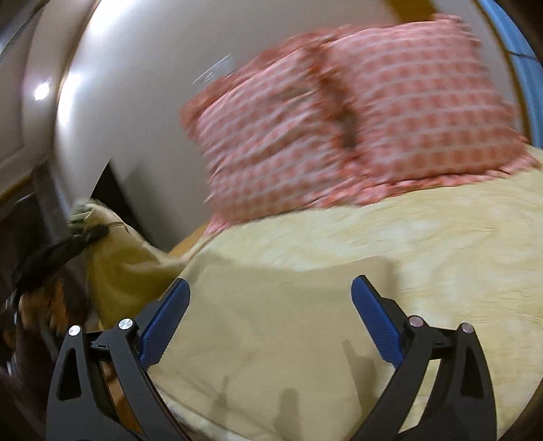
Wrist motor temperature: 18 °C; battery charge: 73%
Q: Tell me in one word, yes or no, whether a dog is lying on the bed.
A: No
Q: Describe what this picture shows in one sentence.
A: Two blue-grey gripper fingers are in front of a bed with pale yellow bedding and red-and-white patterned pillows, next to a plain grey wall.
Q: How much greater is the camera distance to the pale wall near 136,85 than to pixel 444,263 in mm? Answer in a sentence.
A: It's 509 mm farther away.
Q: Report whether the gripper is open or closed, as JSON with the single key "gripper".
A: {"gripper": "open"}
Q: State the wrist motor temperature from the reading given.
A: The wrist motor temperature is 18 °C.
